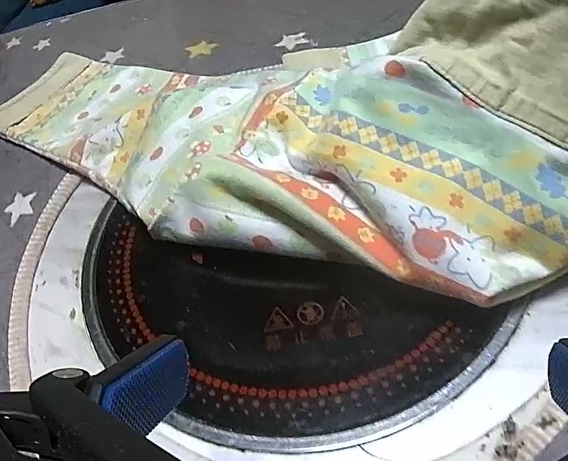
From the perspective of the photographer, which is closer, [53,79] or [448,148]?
[448,148]

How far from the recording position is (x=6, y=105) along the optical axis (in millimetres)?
392

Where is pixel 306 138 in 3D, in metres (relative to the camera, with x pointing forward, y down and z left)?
(0.255, -0.042, -0.010)

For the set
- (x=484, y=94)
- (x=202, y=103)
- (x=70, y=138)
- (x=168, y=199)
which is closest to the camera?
(x=484, y=94)

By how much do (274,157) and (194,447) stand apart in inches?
5.38

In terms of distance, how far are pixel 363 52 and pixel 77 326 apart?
0.257 meters

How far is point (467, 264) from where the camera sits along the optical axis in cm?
20.7

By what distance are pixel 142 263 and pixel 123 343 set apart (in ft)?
0.152

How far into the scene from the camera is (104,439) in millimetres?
79

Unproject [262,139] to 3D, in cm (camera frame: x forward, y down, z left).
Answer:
(27.0, -4.4, 1.1)

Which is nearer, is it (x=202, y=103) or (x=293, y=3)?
(x=202, y=103)

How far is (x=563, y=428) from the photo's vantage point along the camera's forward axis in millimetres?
182

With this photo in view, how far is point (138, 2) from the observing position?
510 millimetres

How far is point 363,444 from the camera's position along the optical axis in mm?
200

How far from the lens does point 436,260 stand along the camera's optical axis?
21.0 cm

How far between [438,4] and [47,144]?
0.879 feet

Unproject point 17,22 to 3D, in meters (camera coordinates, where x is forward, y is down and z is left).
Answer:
(1.363, -0.563, 0.766)

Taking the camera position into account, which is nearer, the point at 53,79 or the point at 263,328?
the point at 263,328

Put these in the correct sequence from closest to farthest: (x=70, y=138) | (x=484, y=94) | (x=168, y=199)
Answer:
1. (x=484, y=94)
2. (x=168, y=199)
3. (x=70, y=138)

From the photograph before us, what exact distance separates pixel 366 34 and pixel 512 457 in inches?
12.48

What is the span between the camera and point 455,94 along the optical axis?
0.214m

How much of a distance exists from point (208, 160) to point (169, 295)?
0.067m

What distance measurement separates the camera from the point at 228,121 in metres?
0.289
